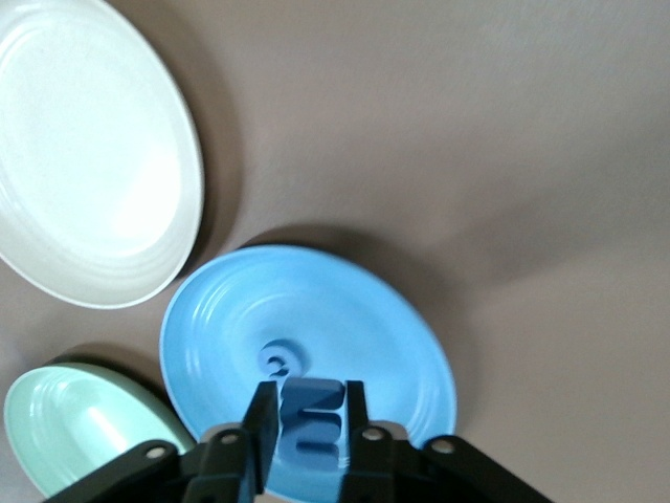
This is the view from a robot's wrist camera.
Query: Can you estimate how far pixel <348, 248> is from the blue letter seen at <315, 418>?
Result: 11.7 cm
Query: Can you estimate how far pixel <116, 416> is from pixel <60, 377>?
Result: 5.8 cm
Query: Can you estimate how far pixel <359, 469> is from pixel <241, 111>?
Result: 20.7 cm
